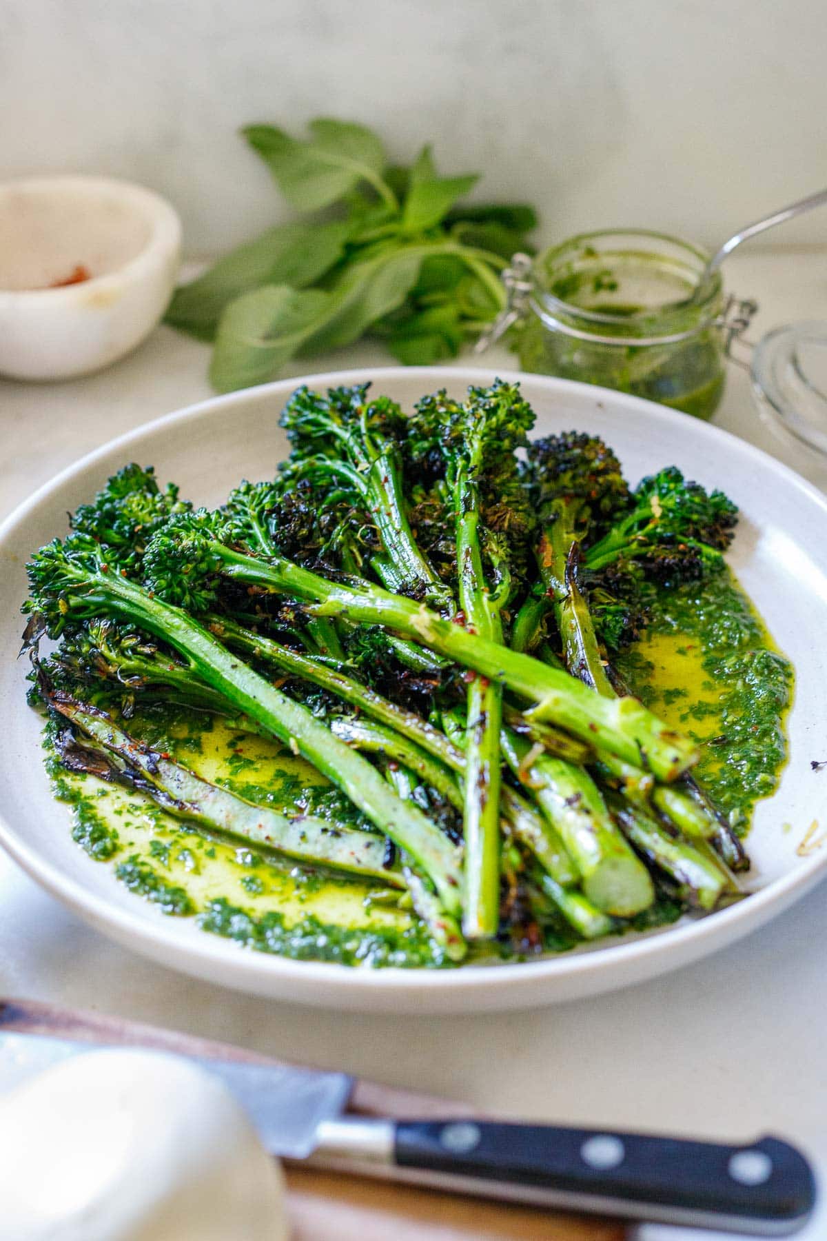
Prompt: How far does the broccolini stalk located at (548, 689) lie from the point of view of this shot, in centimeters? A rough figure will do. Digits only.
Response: 38

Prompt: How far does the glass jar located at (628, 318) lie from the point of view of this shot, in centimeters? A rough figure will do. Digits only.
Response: 50

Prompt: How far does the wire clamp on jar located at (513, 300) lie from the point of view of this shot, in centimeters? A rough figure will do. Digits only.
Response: 54

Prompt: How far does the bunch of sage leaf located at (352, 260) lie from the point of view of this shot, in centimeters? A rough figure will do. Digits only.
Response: 58

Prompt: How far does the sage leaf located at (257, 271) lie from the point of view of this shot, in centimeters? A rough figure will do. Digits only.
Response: 58

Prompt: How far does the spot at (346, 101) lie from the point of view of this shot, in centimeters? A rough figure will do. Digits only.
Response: 58

